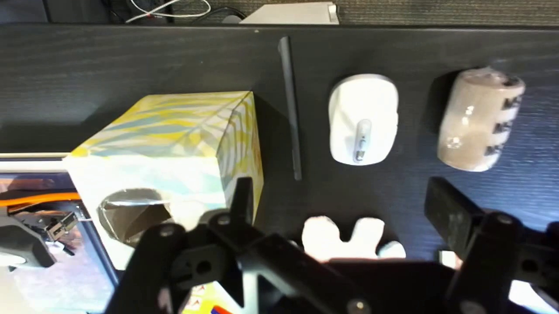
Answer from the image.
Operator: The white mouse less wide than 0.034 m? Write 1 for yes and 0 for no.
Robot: 0
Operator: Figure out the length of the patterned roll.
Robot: roughly 0.087 m
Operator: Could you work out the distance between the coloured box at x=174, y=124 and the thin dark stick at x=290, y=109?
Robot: roughly 0.114 m
